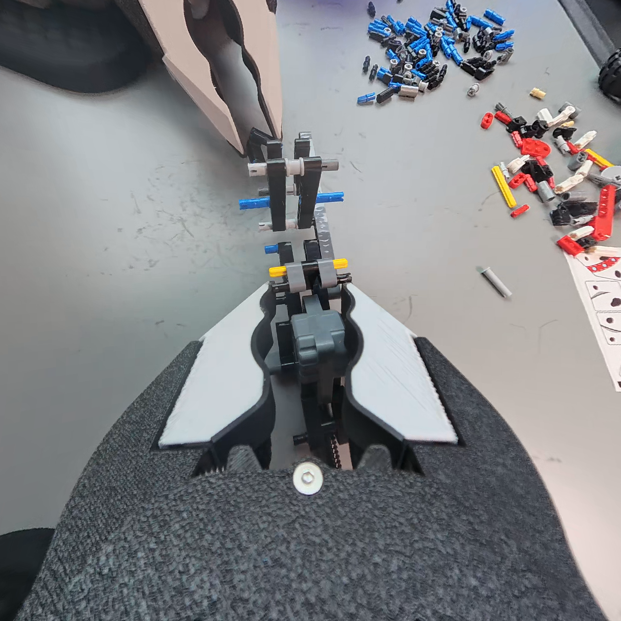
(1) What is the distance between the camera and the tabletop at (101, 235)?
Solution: around 18.4 centimeters
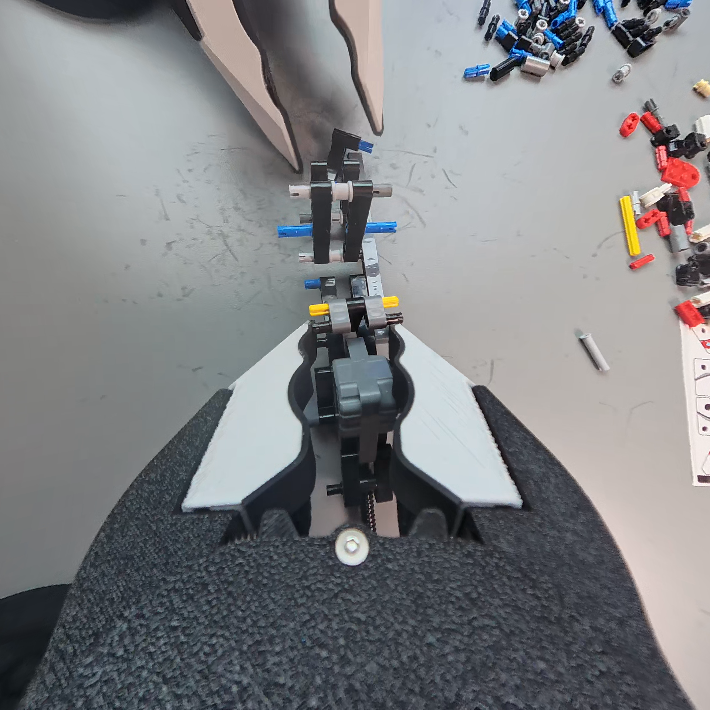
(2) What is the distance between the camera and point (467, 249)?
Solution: around 18.5 centimeters
